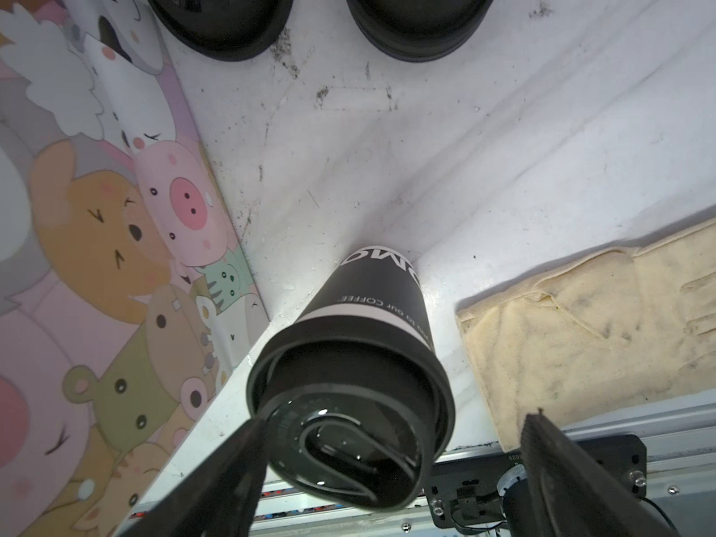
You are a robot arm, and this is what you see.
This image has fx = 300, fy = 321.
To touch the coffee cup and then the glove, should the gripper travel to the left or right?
right
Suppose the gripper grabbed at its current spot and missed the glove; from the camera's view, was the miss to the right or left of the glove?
left
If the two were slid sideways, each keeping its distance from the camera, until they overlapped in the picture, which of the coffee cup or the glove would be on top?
the coffee cup
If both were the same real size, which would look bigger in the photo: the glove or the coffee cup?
the coffee cup
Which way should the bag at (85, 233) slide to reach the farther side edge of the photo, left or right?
right
